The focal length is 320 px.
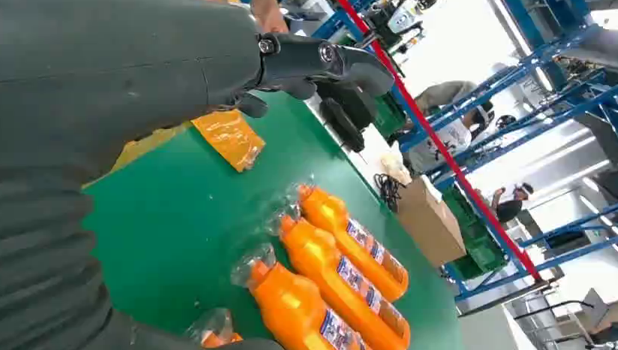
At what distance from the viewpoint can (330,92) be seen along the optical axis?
1013mm

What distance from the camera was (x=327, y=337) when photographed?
39.6cm

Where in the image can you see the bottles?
[329,273]

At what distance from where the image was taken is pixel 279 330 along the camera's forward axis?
1.274 ft

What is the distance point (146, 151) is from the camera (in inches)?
17.00

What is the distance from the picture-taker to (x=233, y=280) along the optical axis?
16.50 inches

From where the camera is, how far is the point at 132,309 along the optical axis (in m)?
0.31
